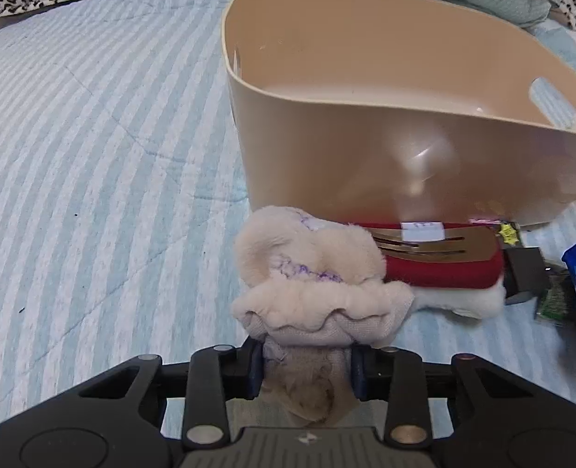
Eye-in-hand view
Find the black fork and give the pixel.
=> Not visible.
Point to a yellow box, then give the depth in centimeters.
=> Not in frame.
What's the camera's distance to the spot at column 40, row 388? (in centimeters) Roughly is fine. Number only.
=> 15
Where in the image can you see the pink plush toy?
=> column 320, row 290
dist the spot at column 190, row 212 to the spot at column 164, row 148? (in centimeters) Roughly is fine. Number only.
=> 7
